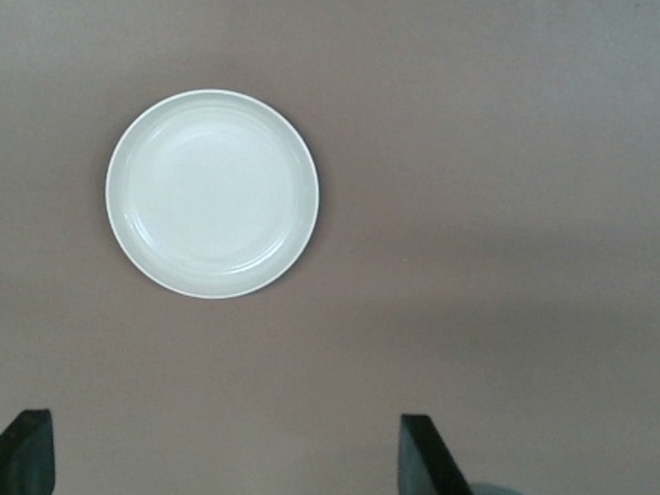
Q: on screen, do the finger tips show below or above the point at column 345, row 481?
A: In the picture, the finger tips are above the point at column 345, row 481.
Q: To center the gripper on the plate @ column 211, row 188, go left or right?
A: Left.
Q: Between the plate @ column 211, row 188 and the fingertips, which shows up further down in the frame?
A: In the frame, the fingertips appear further down.
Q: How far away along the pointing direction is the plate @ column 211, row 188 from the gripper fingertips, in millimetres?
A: Looks like 414 mm.
